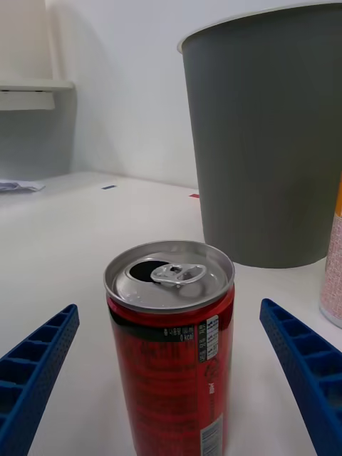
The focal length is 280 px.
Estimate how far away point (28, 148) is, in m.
1.13
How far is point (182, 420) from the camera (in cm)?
10.9
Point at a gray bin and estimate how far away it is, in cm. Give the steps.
Location: (267, 143)
Endpoints: (259, 11), (259, 267)
Size in pixels = 267 − 11 = 256 px
True size ≈ 22.7 cm
Distance = focal length × true size / size in pixels = 280 × 22.7 / 256 = 24.8 cm
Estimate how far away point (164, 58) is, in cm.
58.5
